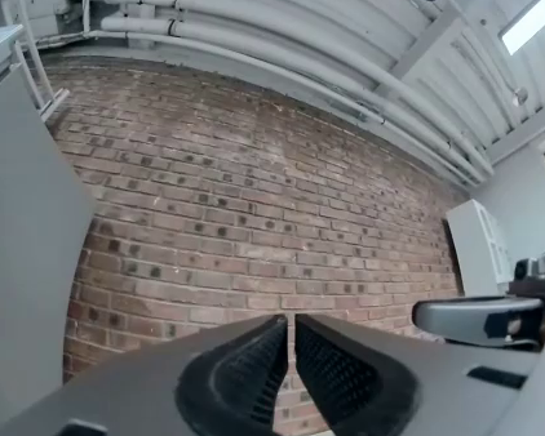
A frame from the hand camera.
ok so the spot at (370, 287) and the spot at (450, 324), which one is further away from the camera in this shot
[a] the spot at (370, 287)
[b] the spot at (450, 324)
-> a
Kindly provide the distance between the spot at (370, 287) and the spot at (395, 138).
[a] 142.4cm
[b] 426.0cm
[c] 246.3cm
[d] 736.7cm
-> a
What distance separates the spot at (164, 124) from the spot at (205, 152)?
[a] 12.9cm
[b] 26.4cm
[c] 53.8cm
-> b
Tell me if the spot at (205, 152) is nearer to the camera than 60cm.
[a] Yes
[b] No
-> b
If I'm looking through this camera, how far away is the spot at (222, 80)?
[a] 218.8cm
[b] 108.0cm
-> b
